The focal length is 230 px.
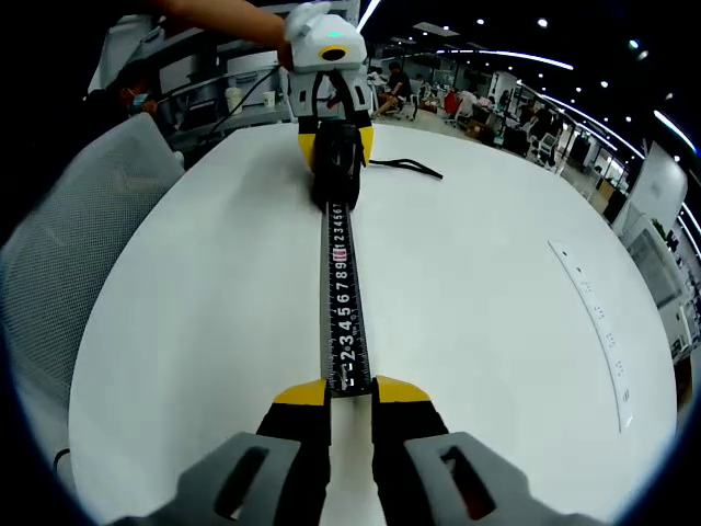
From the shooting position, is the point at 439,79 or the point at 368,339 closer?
the point at 368,339

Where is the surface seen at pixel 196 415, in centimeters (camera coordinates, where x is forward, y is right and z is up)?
(10.1, -10.1, -9.4)

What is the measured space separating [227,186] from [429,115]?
215.58 inches

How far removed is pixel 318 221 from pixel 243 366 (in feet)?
0.50

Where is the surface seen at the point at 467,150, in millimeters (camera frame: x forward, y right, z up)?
(462, 275, 291)

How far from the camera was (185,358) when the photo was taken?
0.410 feet

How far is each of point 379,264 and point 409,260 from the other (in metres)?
0.03

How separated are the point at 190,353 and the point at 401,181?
0.31 m

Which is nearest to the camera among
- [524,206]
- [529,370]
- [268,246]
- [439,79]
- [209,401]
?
[209,401]

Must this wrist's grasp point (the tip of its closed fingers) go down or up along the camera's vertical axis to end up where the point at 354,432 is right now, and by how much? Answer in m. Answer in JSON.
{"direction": "down", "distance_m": 0.032}

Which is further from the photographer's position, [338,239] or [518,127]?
[518,127]

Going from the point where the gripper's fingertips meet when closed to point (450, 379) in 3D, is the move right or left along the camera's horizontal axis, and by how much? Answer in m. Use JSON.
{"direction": "right", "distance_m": 0.061}

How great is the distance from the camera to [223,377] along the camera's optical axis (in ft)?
0.40

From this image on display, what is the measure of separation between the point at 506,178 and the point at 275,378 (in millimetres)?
526

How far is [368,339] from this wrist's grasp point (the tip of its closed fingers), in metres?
0.03

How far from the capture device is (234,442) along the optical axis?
0.05 metres

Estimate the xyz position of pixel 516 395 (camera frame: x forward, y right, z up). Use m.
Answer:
(0.124, 0.122, -0.094)

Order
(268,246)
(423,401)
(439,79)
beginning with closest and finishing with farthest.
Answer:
(423,401), (268,246), (439,79)

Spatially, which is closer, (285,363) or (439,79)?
(285,363)

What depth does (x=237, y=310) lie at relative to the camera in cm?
15.6

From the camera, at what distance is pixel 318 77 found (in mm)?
196

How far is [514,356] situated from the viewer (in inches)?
5.72

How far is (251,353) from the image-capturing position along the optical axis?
0.450 feet

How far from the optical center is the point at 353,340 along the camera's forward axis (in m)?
0.13

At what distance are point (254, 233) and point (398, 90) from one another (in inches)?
179.76

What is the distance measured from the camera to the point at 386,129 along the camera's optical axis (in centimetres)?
48.2

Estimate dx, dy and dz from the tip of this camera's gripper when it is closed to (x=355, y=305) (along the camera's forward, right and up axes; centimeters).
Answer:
(2.7, -0.3, 3.9)
